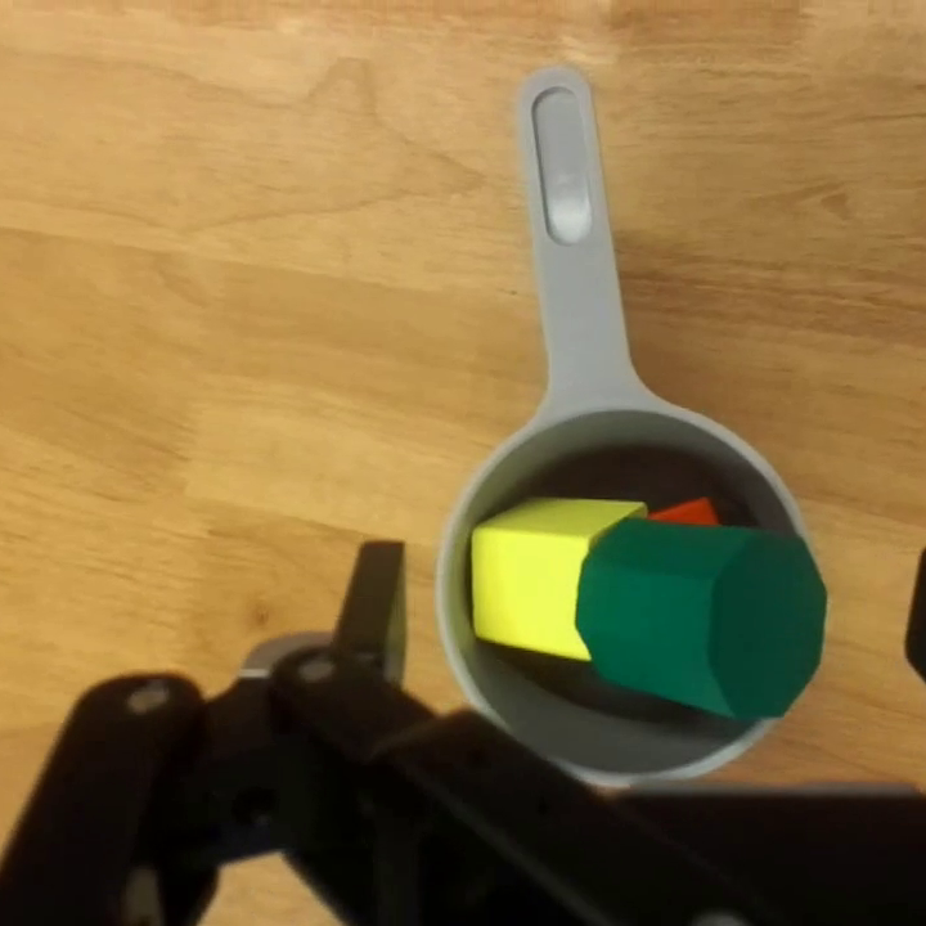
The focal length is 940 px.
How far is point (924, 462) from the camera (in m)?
0.26
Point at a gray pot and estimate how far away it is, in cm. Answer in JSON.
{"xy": [553, 731], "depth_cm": 22.7}
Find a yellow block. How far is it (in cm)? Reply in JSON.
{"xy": [540, 579], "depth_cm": 21.7}
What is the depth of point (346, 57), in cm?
30.5
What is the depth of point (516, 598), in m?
0.22
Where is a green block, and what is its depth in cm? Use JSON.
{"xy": [696, 617], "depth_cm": 17.8}
